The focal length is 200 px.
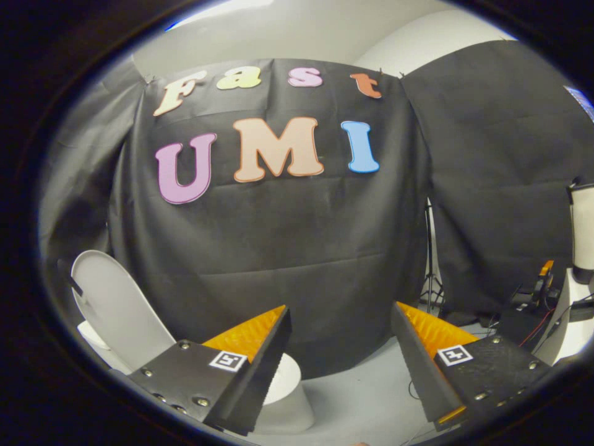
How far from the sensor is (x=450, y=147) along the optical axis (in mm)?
759

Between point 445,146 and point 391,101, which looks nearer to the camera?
point 445,146

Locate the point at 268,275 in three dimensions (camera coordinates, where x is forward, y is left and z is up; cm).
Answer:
(77.6, 11.8, -23.6)

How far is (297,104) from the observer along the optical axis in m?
0.84

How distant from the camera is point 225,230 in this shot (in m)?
0.78

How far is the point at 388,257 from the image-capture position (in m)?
0.82

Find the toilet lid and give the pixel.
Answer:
(116,303)

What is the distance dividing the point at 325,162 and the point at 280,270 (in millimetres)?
548

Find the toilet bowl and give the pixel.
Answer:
(286, 387)

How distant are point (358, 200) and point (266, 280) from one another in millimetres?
545

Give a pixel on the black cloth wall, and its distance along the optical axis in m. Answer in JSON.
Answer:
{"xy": [286, 260], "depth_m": 0.790}

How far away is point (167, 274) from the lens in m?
0.73

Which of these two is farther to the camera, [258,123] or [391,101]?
[391,101]

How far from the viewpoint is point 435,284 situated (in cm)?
90.7

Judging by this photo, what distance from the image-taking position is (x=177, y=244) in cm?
75.2

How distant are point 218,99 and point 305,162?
0.63 m

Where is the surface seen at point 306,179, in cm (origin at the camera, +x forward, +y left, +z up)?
(82.7, -3.5, 20.8)

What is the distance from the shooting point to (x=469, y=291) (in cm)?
71.6

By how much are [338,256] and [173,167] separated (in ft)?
2.83
